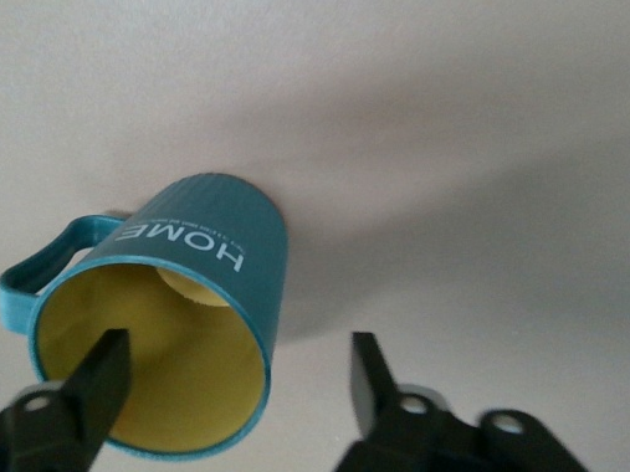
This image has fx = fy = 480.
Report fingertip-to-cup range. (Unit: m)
about 0.037 m

